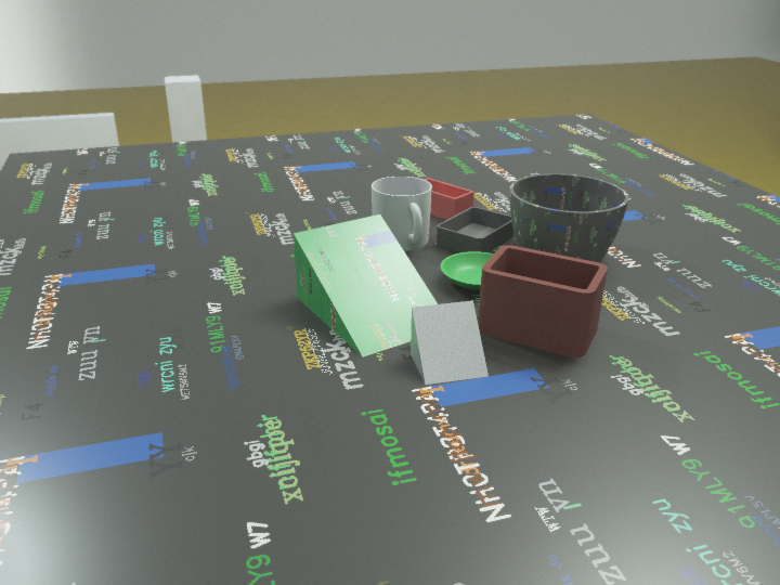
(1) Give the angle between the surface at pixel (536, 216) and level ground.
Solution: Approx. 85°.
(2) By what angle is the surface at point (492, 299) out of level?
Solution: Approx. 90°.
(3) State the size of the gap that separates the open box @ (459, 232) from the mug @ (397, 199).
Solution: Approx. 0.011 m.
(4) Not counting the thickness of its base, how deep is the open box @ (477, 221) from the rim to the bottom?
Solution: Approx. 0.023 m.
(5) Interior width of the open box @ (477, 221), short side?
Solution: Approx. 0.063 m.
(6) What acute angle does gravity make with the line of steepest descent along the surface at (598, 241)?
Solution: Approx. 14°.
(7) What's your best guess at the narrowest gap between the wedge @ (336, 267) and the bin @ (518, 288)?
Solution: Approx. 0.025 m.
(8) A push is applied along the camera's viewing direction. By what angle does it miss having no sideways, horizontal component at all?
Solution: Approx. 63°.
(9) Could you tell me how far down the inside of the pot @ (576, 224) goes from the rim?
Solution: Approx. 0.075 m.
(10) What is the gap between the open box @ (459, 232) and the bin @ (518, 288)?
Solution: Approx. 0.121 m.
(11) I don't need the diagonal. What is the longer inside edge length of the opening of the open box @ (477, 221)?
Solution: Approx. 0.088 m.
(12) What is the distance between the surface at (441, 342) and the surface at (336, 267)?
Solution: Approx. 0.150 m.
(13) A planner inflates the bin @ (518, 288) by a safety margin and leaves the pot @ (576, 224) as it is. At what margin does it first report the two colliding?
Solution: Approx. 0.088 m.
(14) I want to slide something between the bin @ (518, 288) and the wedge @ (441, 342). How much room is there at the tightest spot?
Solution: Approx. 0.029 m.
